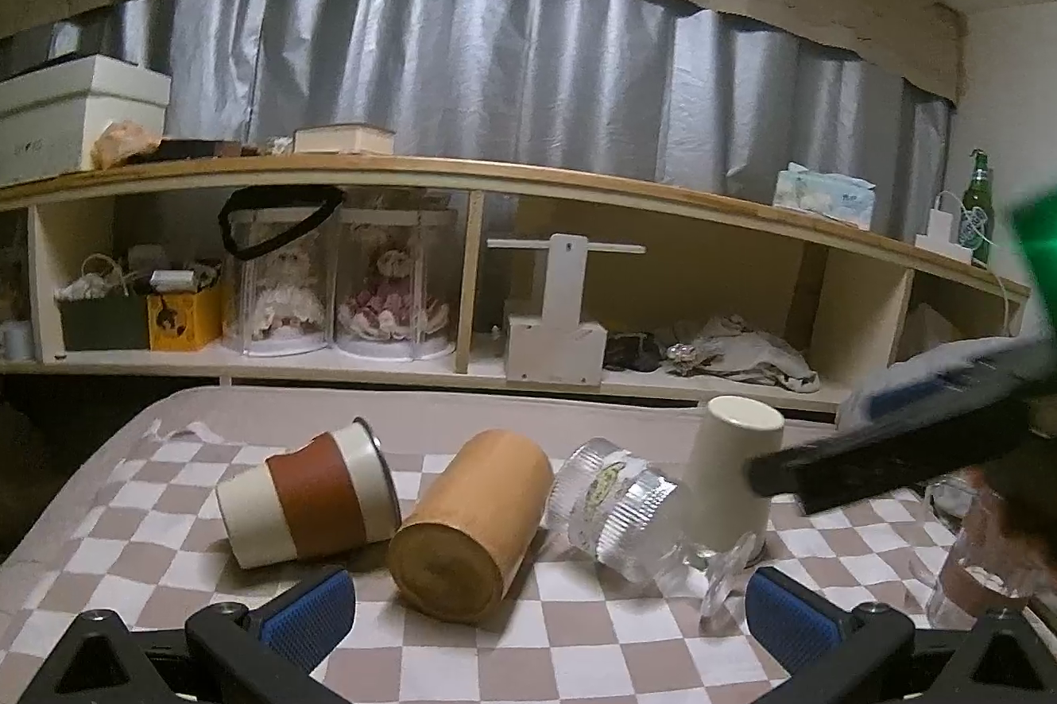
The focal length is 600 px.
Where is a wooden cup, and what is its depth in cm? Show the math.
Position in the image: (456, 554)
Opposite edges: (426, 494), (523, 556)
Span in pixels = sqrt((523 - 426)^2 + (556 - 494)^2) = 115 px
True span: about 6.3 cm
Distance = focal length * true span / span in pixels = 600 * 6.3 / 115 = 32.9 cm
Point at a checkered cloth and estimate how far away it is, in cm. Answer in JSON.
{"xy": [584, 651], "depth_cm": 31.0}
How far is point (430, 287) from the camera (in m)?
0.80
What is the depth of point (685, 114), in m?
0.95
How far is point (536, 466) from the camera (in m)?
0.38
